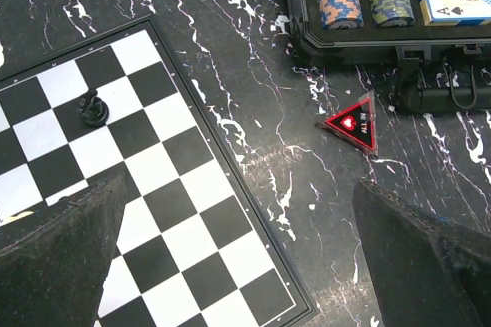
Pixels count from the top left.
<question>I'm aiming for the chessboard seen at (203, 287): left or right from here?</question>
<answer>left</answer>
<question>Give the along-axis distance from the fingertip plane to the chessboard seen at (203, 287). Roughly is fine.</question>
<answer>0.03 m</answer>
